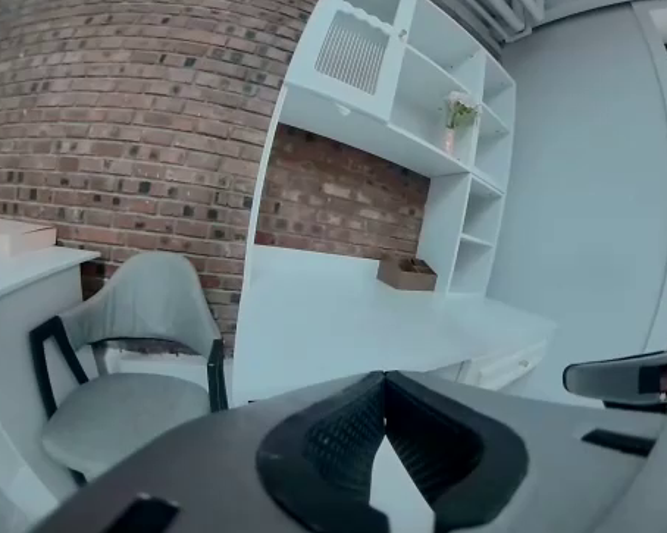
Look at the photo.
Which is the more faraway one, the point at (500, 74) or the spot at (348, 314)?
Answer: point at (500, 74)
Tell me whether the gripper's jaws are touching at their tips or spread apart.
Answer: The gripper's jaws are touching at their tips.
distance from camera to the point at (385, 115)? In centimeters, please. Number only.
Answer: 55.0
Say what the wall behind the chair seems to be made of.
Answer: The wall behind the chair seems to be made of brick.
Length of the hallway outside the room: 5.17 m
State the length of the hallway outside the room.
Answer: The hallway outside the room is 5.17 m long.
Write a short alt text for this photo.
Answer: A wide-angle, tilted view from a gripper shows a white desk with shelves and a grey chair against a brick wall.
